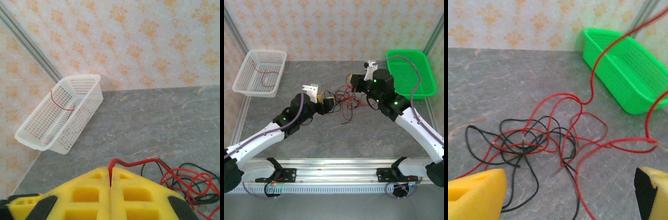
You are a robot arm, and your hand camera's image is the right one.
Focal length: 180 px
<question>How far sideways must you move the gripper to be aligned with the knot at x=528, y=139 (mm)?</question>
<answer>About 86 millimetres left, I think.</answer>
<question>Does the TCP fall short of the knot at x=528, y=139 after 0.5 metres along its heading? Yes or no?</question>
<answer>no</answer>
